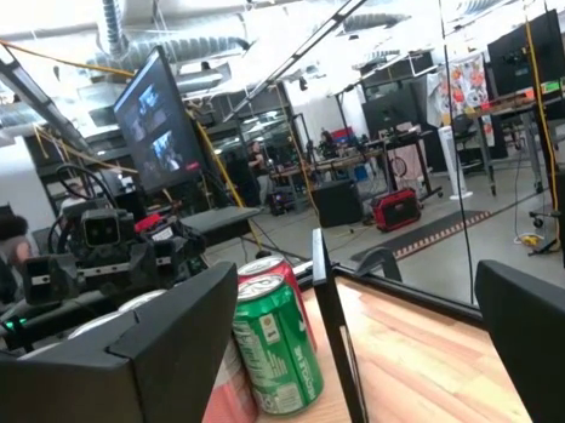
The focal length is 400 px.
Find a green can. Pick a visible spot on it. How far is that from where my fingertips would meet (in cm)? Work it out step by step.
Where the fingertips would meet: pixel (362, 273), depth: about 10.9 cm
Green can: pixel (269, 326), depth: about 34.2 cm
Ahead = object depth - fingertip depth = 34.2 - 10.9 = 23.3 cm
Right of the fingertips: about -5.7 cm
Down from the fingertips: about 8.6 cm
Total distance = sqrt(ahead^2 + right^2 + down^2) = sqrt(23.3^2 + (-5.7)^2 + 8.6^2) = 25.5 cm
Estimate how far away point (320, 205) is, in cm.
449.9
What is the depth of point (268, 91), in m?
5.07
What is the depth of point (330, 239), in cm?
410.9
